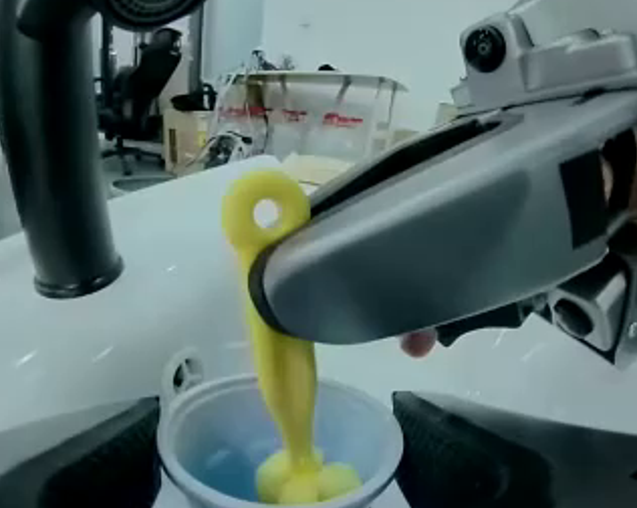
From this vantage point, how far off is pixel <158, 273>?
A) 0.15 metres
B) 0.09 metres
Answer:
A
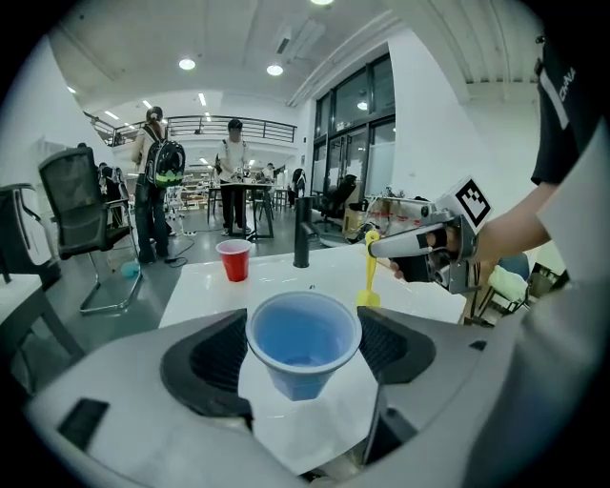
From this vantage point, how far off is pixel <261, 139>?
A) 10.03 metres
B) 4.99 metres
Answer:
B
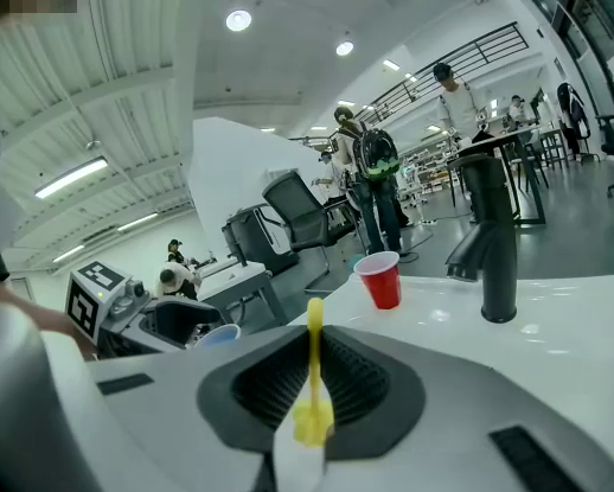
From this vantage point, how far off is the red cup near <382, 282>?
A) 0.36 metres
B) 0.25 metres
Answer:
B
